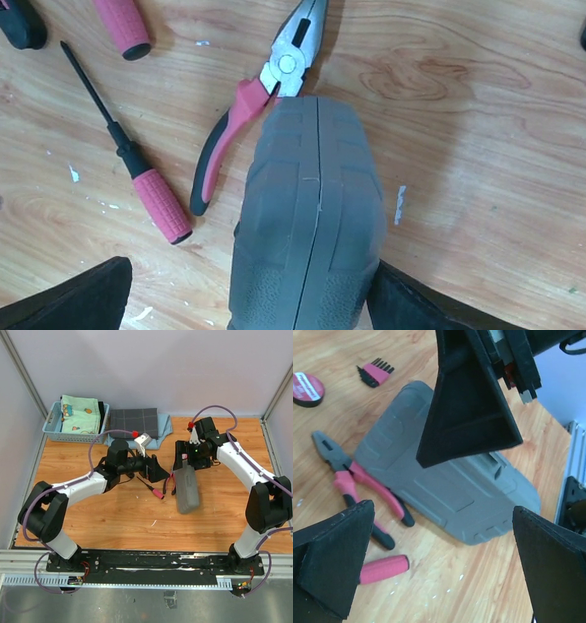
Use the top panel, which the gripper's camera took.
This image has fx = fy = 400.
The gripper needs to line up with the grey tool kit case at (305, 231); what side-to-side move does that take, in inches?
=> Right: 0.7 in
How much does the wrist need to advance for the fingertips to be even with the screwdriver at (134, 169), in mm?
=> 125 mm
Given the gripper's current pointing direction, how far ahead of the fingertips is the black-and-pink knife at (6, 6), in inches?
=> 7.7 in
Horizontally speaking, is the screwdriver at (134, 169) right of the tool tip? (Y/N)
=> N
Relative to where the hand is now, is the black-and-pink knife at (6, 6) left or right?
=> Left
